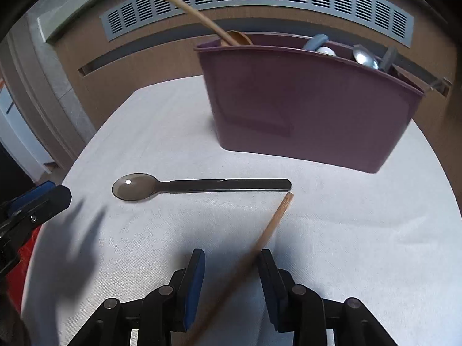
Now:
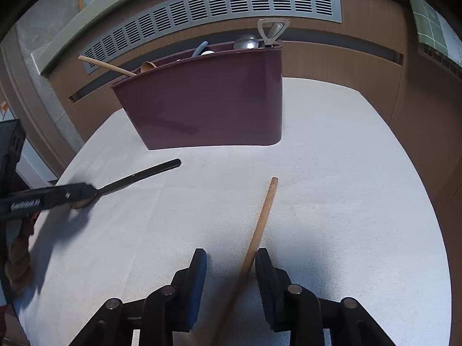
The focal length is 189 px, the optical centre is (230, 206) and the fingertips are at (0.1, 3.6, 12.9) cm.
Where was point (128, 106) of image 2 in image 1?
[219, 81]
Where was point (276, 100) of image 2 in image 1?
[398, 136]
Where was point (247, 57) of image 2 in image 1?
[391, 85]
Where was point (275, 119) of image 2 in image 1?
[386, 152]
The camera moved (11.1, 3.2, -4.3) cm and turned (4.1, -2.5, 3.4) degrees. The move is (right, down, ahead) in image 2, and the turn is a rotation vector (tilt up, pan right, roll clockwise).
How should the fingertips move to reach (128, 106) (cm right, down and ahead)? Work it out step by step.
Same point in image 1: (219, 81)
Lens distortion: too large to triangulate
Depth by eye ≈ 17.2 cm
Right of the camera ≈ -11.8 cm
Down from the camera ≈ -11.5 cm
From the fingertips = (right, down, depth) - fingertips = (-11.8, -11.5, 17.2) - (0.1, 3.6, 12.9) = (-11.9, -15.1, 4.3) cm
Would the fingertips close on that exact spot? no
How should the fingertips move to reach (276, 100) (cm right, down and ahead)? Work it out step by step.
Same point in image 1: (398, 136)
Lens distortion: too large to triangulate
Depth by eye ≈ 15.0 cm
Right of the camera ≈ 4.2 cm
Down from the camera ≈ -9.7 cm
From the fingertips = (right, down, depth) - fingertips = (4.2, -9.7, 15.0) - (0.1, 3.6, 12.9) = (4.1, -13.3, 2.1) cm
Would the fingertips close on that exact spot? no
